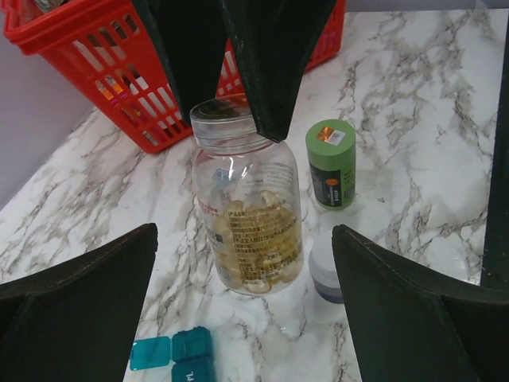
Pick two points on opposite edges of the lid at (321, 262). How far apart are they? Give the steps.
Physical size ≈ 4.5 cm
Edges: (318, 235), (325, 286)
Apparent size = √((325 - 318)² + (286 - 235)²) = 51 px
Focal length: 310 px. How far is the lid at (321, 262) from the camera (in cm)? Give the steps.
Distance from the camera = focal length · physical size / apparent size = 310 · 4.5 / 51 = 27.4 cm
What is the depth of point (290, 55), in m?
0.12
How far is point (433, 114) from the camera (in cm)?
42.5
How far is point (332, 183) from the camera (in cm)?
33.5
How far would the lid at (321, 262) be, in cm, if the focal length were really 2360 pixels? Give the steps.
Distance from the camera = focal length · physical size / apparent size = 2360 · 4.5 / 51 = 208.2 cm
